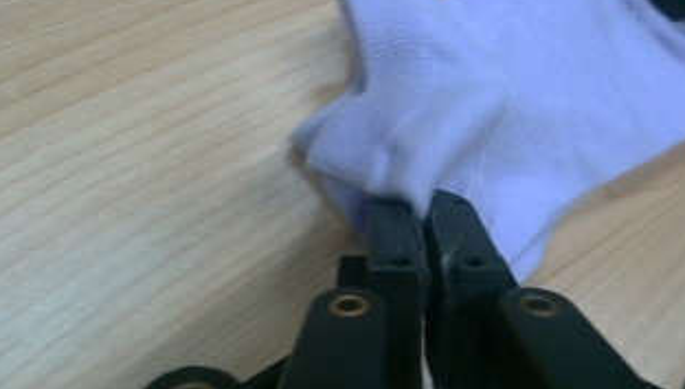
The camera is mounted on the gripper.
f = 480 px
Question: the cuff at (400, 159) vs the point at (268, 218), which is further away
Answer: The point at (268, 218)

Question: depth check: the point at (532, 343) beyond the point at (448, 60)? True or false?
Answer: False

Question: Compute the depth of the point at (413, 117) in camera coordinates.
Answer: 10.4 cm

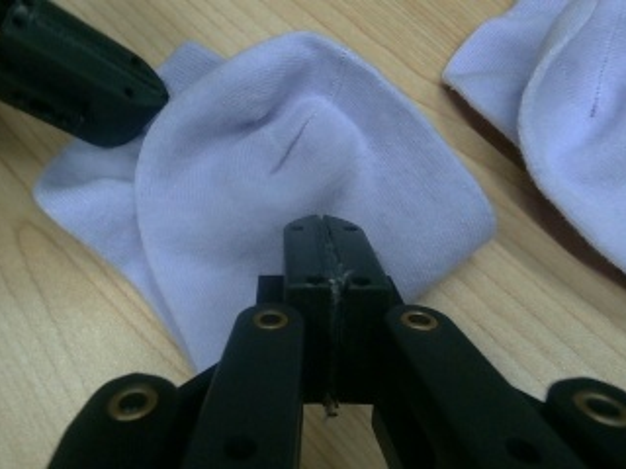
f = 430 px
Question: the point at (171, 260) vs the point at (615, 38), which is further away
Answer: The point at (615, 38)

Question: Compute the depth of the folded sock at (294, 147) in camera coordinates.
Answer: 11.1 cm

